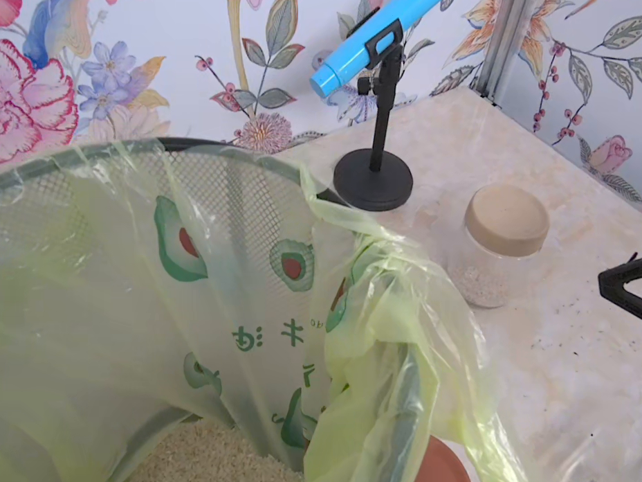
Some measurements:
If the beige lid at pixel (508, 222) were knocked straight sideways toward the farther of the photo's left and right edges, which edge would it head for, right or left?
left
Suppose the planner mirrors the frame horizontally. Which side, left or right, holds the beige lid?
left
